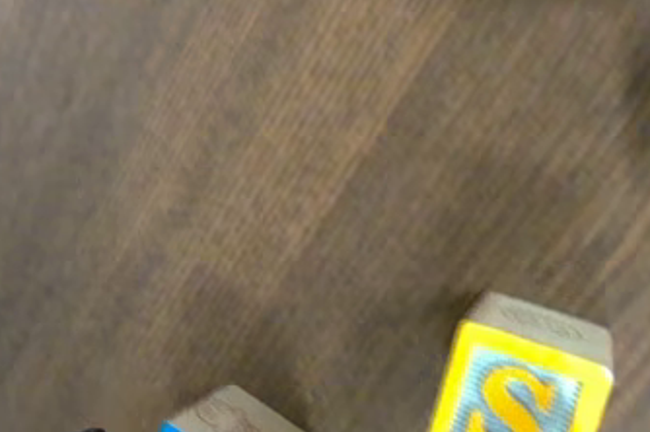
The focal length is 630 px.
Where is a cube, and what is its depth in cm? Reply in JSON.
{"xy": [528, 380], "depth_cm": 12.8}
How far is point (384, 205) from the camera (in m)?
0.168
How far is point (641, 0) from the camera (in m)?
0.143
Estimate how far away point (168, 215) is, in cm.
19.1
